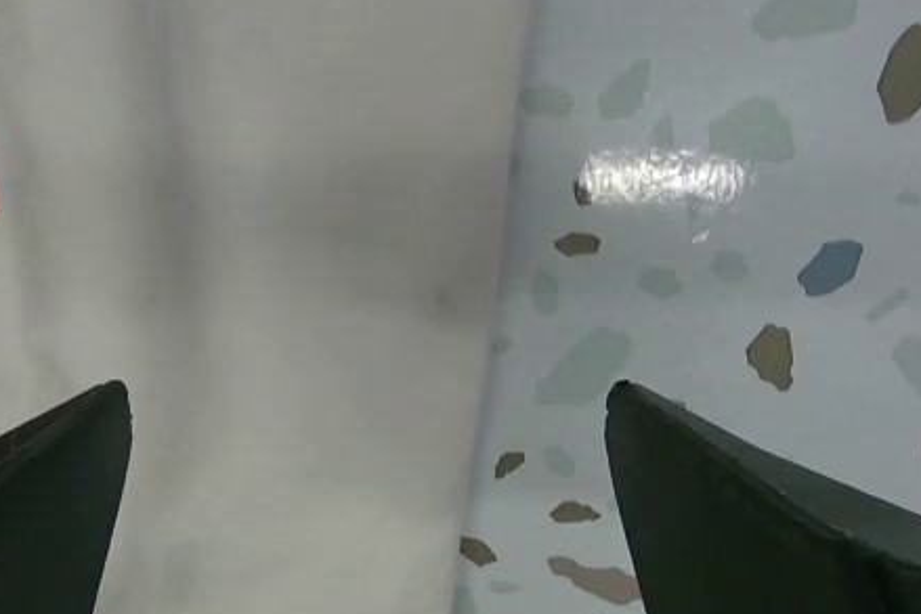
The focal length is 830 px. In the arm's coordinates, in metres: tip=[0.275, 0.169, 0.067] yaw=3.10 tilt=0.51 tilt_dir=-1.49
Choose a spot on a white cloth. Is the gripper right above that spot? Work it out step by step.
White cloth: pixel (242, 5)
Spot straight below the gripper: (384, 294)
Error right in the image ≈ -0.030 m
Error up in the image ≈ 0.068 m
Image right, in the arm's axes = (cos(yaw), sin(yaw)) = (cos(3.10), sin(3.10)) = (-0.999, 0.042)
Image up, in the arm's axes = (-sin(yaw), cos(yaw)) = (-0.042, -0.999)
Move = error right · image right + error up · image up = -0.030 · (-0.999, 0.042) + 0.068 · (-0.042, -0.999) = (0.027, -0.069) m
Target = tip + move = (0.275, 0.169) + (0.027, -0.069) = (0.302, 0.100) m
Length of the move = √(0.027² + (-0.069)²) = 0.074 m
Lined up (within 0.02 m)? 0.074 ≥ 0.02, so no
